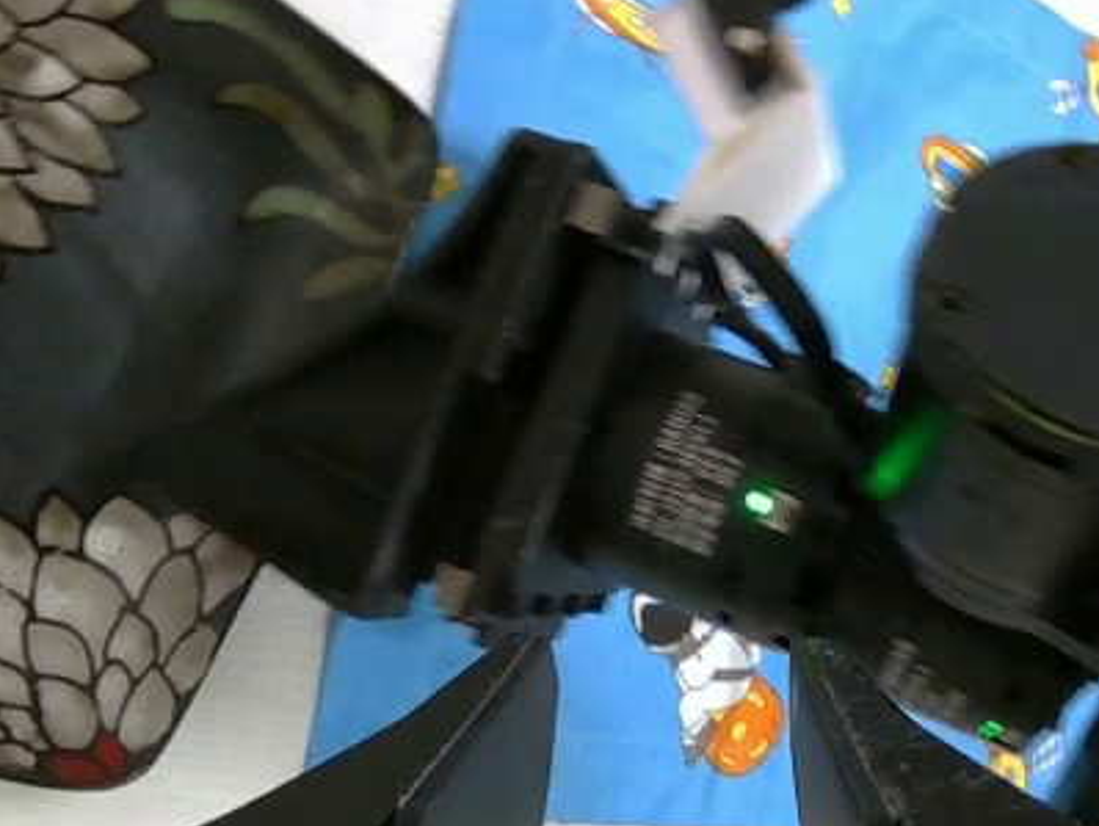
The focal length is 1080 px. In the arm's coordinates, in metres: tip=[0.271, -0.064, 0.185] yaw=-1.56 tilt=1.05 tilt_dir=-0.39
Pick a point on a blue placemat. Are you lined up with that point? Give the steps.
Blue placemat: at (951, 67)
Spot straight below the gripper: (338, 621)
Offset right in the picture ≈ 0.241 m
Offset up in the picture ≈ 0.215 m
Picture right, in the arm's axes = (cos(yaw), sin(yaw)) = (cos(-1.56), sin(-1.56)) = (0.011, -1.000)
Picture up, in the arm's axes = (-sin(yaw), cos(yaw)) = (1.000, 0.011)
Move = offset right × picture right + offset up × picture up = 0.241 × (0.011, -1.000) + 0.215 × (1.000, 0.011) = (0.218, -0.239) m
Goal = tip + move = (0.271, -0.064) + (0.218, -0.239) = (0.489, -0.303) m
Distance to move = √(0.218² + (-0.239)²) = 0.323 m
Lined up (within 0.02 m)? 0.323 ≥ 0.02, so no
